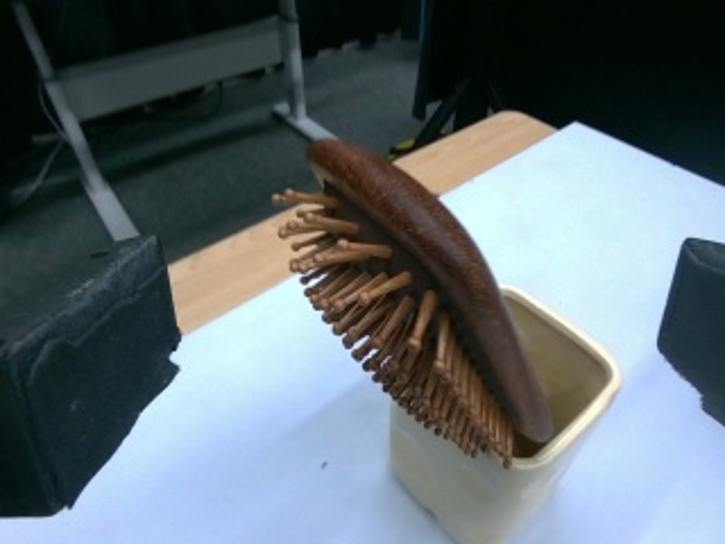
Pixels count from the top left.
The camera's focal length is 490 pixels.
What depth does the camera see pixel <313, 28> at?
=> about 2.3 metres
how far pixel <241, 463> from the wooden hairbrush at <436, 295>
Don't guess: give "N/A" if it isn't shown.
=> about 0.2 metres
which one is more distant pixel <397, 123> or pixel <692, 41>
=> pixel <397, 123>
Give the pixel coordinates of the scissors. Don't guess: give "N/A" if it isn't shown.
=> N/A
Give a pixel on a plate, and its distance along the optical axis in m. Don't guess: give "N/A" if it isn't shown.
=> N/A
